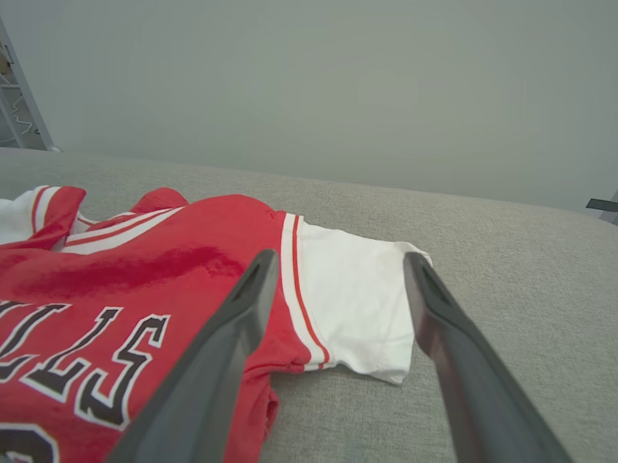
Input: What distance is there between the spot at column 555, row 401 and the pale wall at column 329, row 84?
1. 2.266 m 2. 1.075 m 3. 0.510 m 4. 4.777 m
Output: 3. 0.510 m
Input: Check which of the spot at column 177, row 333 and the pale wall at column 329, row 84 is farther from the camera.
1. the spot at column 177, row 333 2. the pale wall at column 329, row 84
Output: 2. the pale wall at column 329, row 84
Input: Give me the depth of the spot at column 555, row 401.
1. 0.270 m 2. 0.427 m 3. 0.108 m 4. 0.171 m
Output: 4. 0.171 m
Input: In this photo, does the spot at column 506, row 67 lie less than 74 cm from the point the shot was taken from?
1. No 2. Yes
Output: 2. Yes
